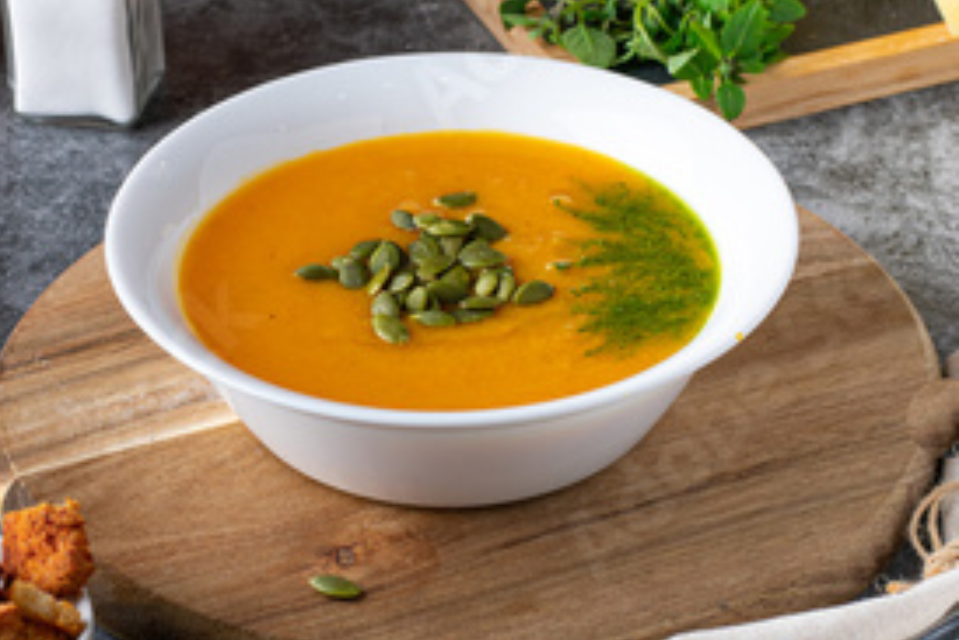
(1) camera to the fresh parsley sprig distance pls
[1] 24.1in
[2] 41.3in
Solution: [2]
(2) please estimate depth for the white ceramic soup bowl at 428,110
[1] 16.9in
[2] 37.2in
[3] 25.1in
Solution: [2]
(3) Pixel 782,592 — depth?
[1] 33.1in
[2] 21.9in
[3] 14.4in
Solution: [1]
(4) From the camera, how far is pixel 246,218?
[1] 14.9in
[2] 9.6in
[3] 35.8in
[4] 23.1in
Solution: [3]
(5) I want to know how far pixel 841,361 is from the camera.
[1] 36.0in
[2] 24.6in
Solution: [1]
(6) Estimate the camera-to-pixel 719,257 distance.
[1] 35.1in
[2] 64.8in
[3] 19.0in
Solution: [1]
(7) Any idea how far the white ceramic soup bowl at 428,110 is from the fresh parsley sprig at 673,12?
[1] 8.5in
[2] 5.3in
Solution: [2]
